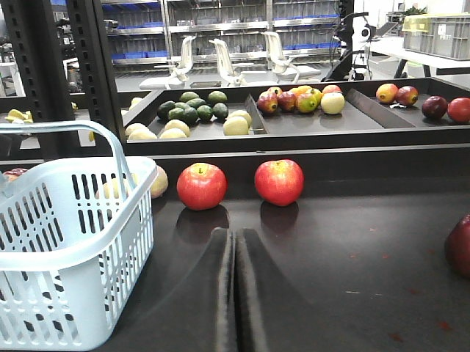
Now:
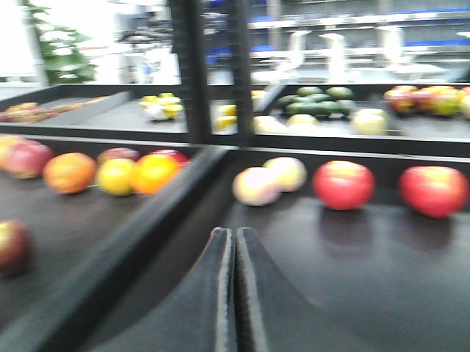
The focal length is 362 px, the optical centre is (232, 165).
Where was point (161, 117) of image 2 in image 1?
[28, 132]
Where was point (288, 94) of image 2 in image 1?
[169, 99]
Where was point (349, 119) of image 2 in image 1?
[224, 121]
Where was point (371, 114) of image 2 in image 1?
[239, 115]
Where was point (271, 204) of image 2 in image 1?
hidden
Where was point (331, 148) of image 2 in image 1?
[197, 151]
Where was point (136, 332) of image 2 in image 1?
on the gripper
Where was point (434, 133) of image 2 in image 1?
[295, 129]
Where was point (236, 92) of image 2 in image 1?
[92, 102]
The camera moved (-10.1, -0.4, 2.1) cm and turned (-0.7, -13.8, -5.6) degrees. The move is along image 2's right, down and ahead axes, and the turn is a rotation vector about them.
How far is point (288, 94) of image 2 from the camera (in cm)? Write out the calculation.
In image 1: (169, 99)
Lens distortion: small
Without the rotation = (169, 99) rotated by (0.7, 13.8, 5.6) degrees = (264, 94)
Disparity in x = 264 - 288 = -24 px
Pixels from centre = 264 - 232 = 32 px
Depth = (focal length * move right - pixels from centre * move ahead) / disparity = (362 * (-10.1) - 32 * 2.1) / (-24) = (-3656.2 - 67.2) / (-24) = -3723.4 / (-24) = 155.1 cm
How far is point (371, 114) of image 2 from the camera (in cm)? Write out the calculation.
In image 1: (239, 115)
Lens distortion: small
Without the rotation = (239, 115) rotated by (0.7, 13.8, 5.6) degrees = (334, 114)
Disparity in x = 334 - 371 = -37 px
Pixels from centre = 334 - 232 = 102 px
Depth = (focal length * move right - pixels from centre * move ahead) / disparity = (362 * (-10.1) - 102 * 2.1) / (-37) = (-3656.2 - 214.2) / (-37) = -3870.4 / (-37) = 104.6 cm
